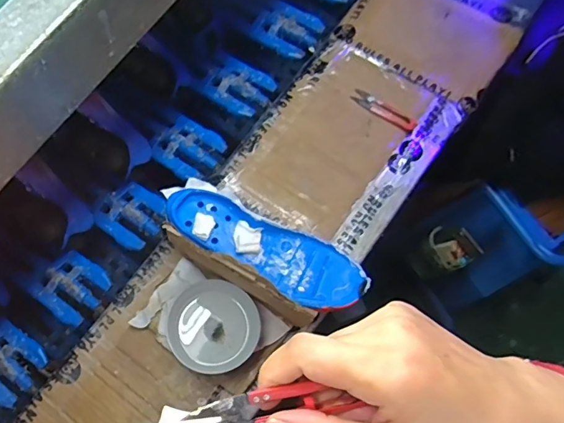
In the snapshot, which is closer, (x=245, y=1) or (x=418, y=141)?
(x=418, y=141)

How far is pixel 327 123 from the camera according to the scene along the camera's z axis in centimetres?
74.0

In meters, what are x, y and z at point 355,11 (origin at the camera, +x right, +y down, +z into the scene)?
(0.106, -0.318, 0.850)

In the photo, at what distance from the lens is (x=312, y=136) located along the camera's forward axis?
72.5cm

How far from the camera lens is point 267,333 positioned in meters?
0.585

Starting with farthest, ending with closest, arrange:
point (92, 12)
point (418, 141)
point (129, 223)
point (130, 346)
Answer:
1. point (418, 141)
2. point (129, 223)
3. point (130, 346)
4. point (92, 12)

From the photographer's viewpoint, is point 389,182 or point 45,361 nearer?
point 45,361

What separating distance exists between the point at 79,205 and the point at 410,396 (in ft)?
1.920

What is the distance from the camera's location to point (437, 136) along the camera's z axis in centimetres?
77.1

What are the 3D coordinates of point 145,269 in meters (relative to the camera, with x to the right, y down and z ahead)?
(-0.190, 0.079, 0.615)

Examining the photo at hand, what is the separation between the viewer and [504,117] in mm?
927

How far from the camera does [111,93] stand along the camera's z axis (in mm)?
728

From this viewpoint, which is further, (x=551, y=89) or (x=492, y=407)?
(x=551, y=89)

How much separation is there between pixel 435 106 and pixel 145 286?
50.7 centimetres

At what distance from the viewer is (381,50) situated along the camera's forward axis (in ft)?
2.703

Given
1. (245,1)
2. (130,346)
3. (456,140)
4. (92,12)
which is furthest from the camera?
(456,140)

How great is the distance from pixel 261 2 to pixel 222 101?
207 millimetres

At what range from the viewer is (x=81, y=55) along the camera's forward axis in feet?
1.113

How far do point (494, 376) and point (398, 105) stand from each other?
593mm

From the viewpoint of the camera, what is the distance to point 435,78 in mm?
806

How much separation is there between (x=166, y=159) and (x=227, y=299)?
0.274 metres

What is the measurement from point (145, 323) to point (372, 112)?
1.507ft

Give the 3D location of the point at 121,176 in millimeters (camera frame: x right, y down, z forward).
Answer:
(-238, -51, 666)
